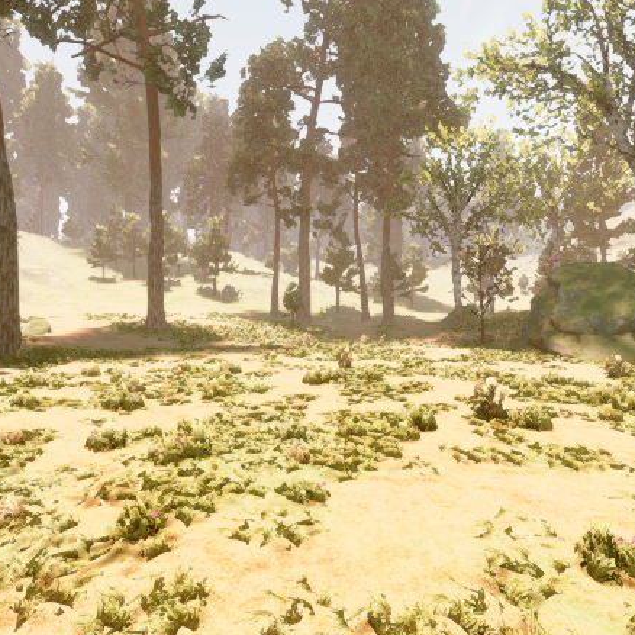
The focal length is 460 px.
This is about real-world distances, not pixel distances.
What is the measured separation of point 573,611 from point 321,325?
3663 centimetres

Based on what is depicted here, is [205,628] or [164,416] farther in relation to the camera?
[164,416]

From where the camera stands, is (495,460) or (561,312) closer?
(495,460)

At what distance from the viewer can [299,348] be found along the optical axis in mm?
21172

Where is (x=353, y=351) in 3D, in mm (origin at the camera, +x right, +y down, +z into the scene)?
(1477, 1515, 20403)

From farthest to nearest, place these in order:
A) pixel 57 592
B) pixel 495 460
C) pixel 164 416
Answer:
pixel 164 416 > pixel 495 460 > pixel 57 592

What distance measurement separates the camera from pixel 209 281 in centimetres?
5743

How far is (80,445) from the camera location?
6.96m

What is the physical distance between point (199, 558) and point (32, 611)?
1304 mm

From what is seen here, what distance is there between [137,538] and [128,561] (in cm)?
49

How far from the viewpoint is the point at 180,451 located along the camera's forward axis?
6.57m

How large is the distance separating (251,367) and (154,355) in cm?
528

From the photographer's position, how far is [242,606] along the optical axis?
11.3 ft

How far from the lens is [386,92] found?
126 ft

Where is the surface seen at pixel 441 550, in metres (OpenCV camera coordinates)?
(1.13, 2.16, 4.36)

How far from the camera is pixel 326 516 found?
4921 millimetres

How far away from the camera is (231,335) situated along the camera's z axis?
29.2m

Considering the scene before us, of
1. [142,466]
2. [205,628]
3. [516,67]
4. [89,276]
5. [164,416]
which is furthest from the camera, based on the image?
[89,276]

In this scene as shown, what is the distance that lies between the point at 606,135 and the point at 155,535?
6581 centimetres

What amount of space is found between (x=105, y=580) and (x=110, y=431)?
3.70 metres

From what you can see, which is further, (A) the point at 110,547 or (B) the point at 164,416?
(B) the point at 164,416

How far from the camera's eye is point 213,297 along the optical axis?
163ft

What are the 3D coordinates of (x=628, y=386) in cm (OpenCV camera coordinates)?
(844, 190, 1330)
